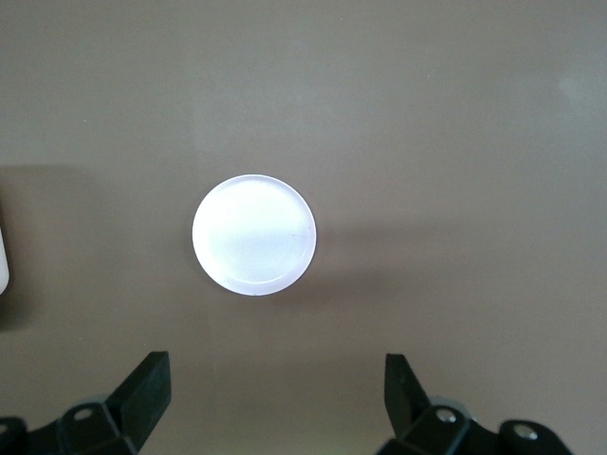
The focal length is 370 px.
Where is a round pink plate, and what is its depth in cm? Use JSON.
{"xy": [255, 234], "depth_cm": 56.4}
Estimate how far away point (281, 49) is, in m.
0.521
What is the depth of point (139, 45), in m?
0.518
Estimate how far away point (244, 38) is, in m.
0.518
